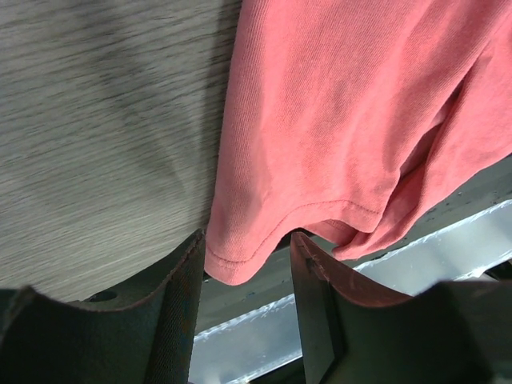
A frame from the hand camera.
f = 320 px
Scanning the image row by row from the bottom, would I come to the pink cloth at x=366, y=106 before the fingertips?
No.
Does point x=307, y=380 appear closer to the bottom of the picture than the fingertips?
Yes.
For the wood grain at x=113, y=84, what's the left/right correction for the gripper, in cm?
4.5 centimetres to the left.
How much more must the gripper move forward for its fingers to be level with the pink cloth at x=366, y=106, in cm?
4.5 centimetres from the fingertips.
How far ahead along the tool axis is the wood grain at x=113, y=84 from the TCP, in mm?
It's 15 millimetres.
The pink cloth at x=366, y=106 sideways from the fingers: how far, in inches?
2.2 inches to the right.
